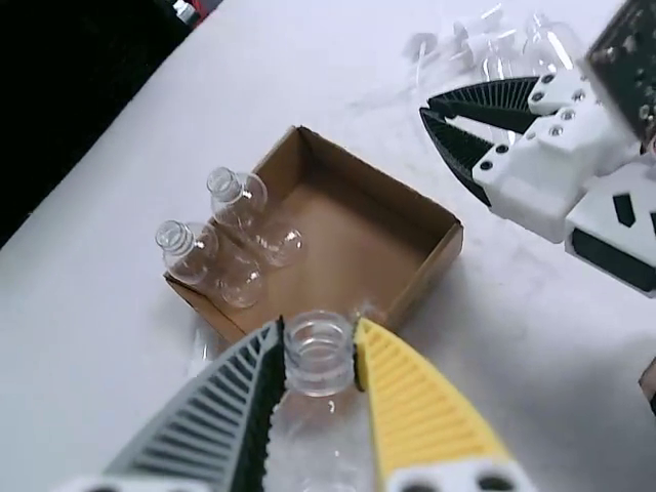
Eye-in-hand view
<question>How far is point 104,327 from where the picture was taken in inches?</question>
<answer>15.4 inches</answer>
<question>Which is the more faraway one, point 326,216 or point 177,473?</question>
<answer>point 326,216</answer>
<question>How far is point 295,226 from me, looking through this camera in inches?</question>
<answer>15.0 inches</answer>
